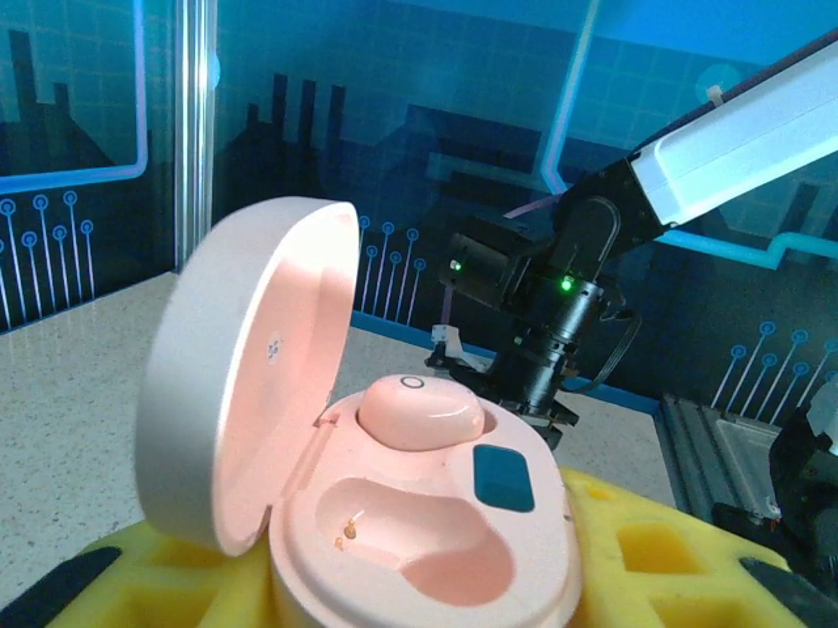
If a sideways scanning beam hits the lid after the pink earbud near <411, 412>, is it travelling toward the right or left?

left

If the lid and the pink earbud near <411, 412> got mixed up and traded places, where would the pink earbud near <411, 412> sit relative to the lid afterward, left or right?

left

